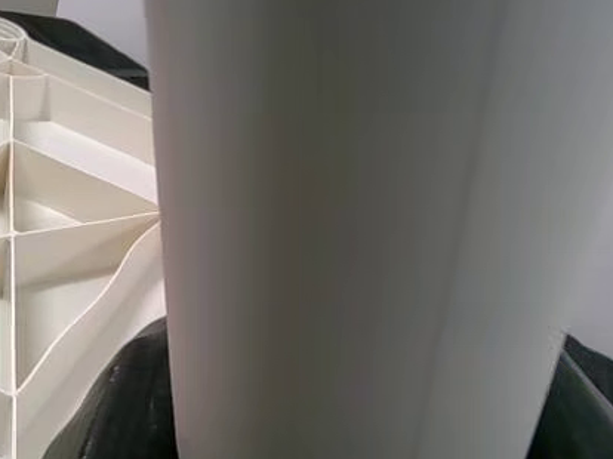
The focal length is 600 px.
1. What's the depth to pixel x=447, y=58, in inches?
1.8 inches
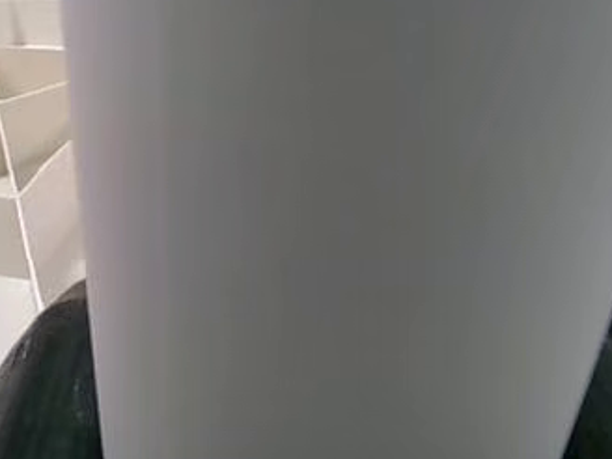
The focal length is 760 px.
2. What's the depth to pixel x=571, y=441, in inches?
2.4 inches
